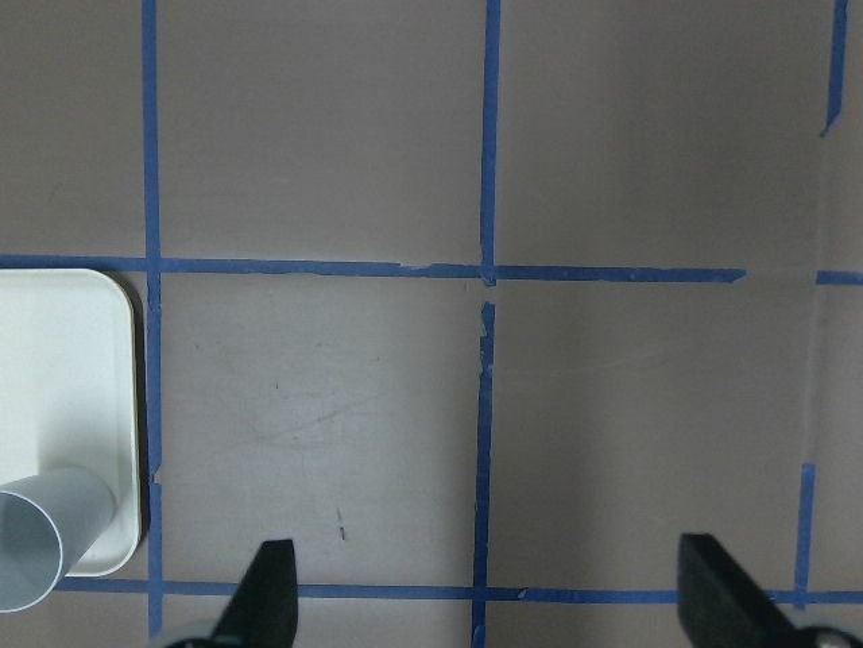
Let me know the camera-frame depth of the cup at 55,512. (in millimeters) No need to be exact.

It's roughly 387mm from the lens.

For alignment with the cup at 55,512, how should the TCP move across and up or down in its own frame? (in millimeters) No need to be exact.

Move the gripper 249mm to the left and 83mm down.

